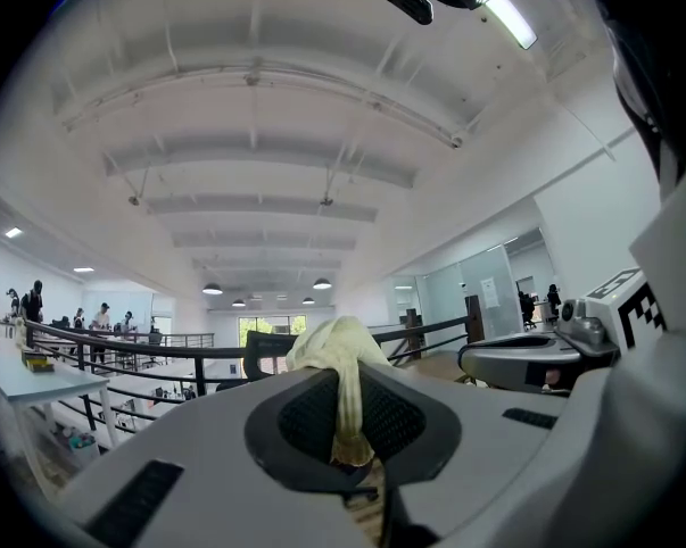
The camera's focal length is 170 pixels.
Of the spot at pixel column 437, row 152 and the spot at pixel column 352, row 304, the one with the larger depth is the spot at pixel column 352, row 304.
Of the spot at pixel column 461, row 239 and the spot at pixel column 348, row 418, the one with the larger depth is the spot at pixel column 461, row 239.
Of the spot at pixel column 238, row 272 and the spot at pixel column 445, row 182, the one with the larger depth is the spot at pixel column 238, row 272.
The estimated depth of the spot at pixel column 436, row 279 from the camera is 4.86 metres.
